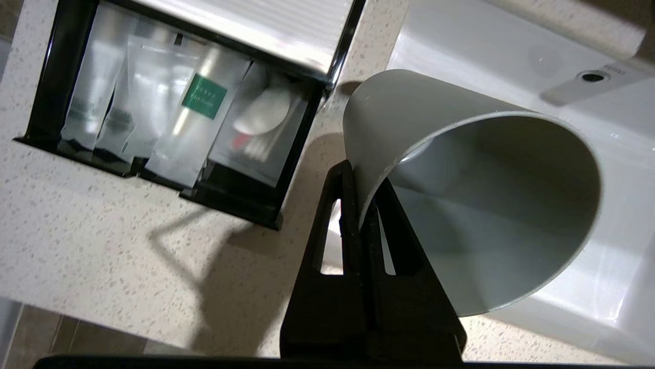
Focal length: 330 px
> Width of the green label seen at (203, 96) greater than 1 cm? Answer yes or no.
Yes.
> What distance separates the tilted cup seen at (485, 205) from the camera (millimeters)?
164 mm.
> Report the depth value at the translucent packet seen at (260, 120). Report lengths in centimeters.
29.4 cm.
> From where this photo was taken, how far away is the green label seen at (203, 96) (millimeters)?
273 mm.
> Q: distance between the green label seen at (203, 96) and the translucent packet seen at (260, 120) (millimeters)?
50 mm.
